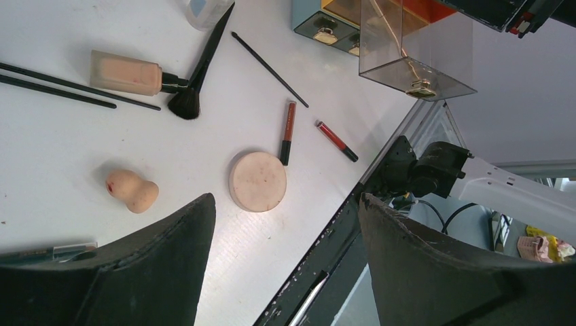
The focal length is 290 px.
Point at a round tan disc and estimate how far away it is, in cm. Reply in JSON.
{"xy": [259, 173], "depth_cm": 41.8}
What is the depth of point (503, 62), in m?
0.610
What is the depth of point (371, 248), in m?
0.123
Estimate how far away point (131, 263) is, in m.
0.070
